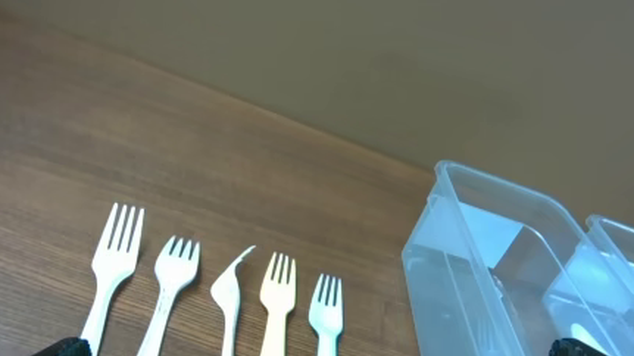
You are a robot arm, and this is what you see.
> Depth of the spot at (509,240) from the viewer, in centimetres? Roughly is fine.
45
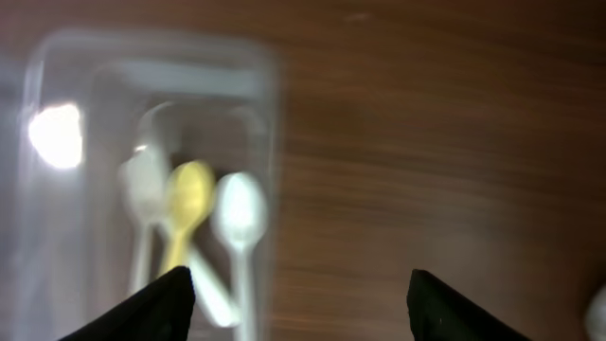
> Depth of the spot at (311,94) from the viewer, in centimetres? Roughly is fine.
27
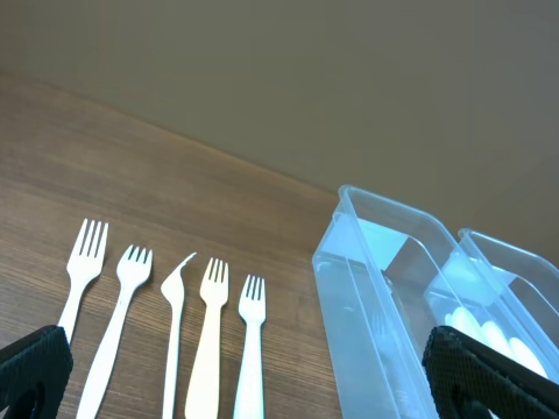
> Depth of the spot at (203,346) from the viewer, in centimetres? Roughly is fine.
29
